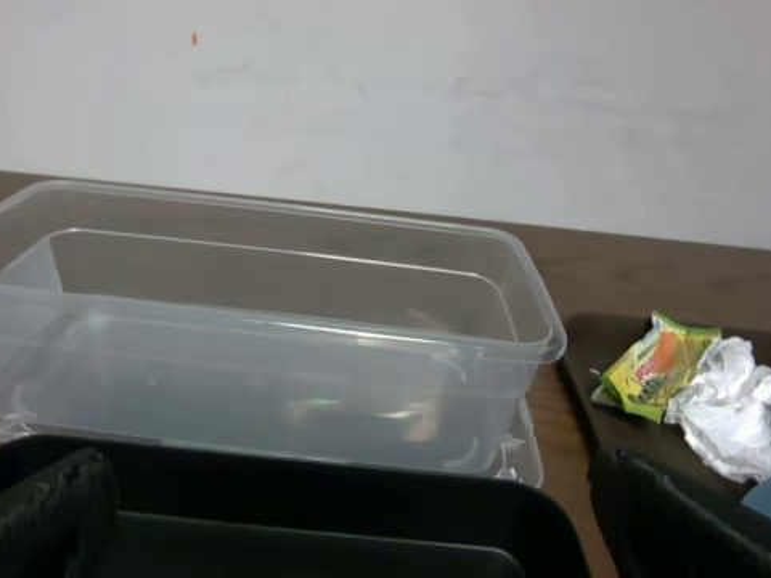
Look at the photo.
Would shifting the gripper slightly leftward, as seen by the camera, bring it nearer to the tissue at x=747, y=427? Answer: no
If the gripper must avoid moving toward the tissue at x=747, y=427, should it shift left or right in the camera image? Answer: left
